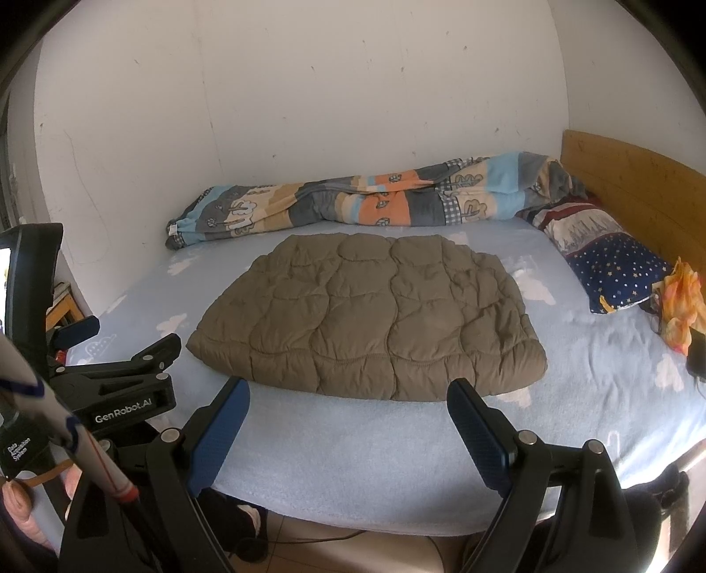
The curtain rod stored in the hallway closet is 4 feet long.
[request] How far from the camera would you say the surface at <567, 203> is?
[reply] Close to 72.2 cm.
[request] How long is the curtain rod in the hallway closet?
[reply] The curtain rod is 4 feet long.
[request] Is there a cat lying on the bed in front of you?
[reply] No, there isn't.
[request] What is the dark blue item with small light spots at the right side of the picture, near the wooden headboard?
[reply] It is a pillow with a patterned cover.
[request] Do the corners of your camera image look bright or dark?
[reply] Dark, especially the upper corners.
